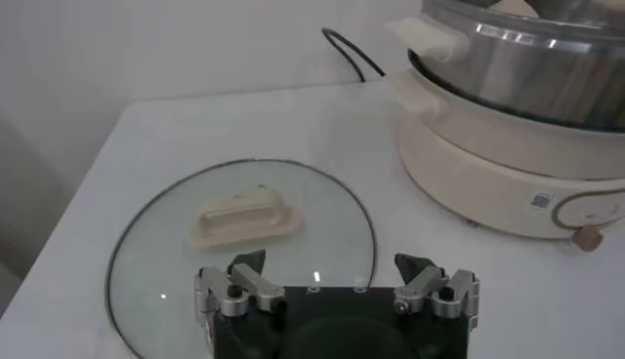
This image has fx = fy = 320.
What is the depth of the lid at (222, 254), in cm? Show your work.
Physical size ≈ 29.0 cm
Edges: (107, 306), (354, 196)
Apparent size = √((354 − 107)² + (306 − 196)²) = 270 px
Distance = focal length × physical size / apparent size = 320 × 29.0 / 270 = 34.4 cm
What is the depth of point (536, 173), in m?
0.32
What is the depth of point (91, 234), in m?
0.38
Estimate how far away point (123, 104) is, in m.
0.60
